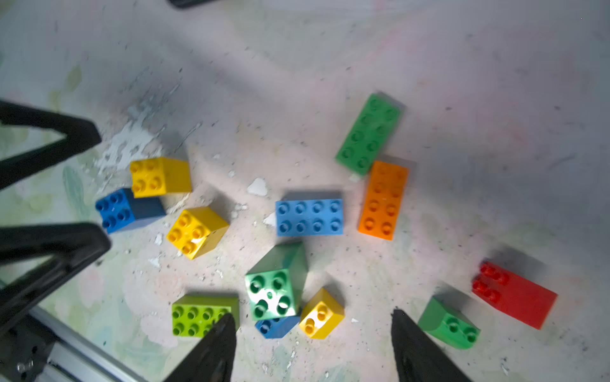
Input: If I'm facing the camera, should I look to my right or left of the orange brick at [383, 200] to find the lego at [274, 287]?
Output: Right.
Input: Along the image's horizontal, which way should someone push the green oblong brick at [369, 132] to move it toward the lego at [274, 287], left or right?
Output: Left.
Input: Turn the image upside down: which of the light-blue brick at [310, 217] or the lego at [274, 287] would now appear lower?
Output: The light-blue brick.
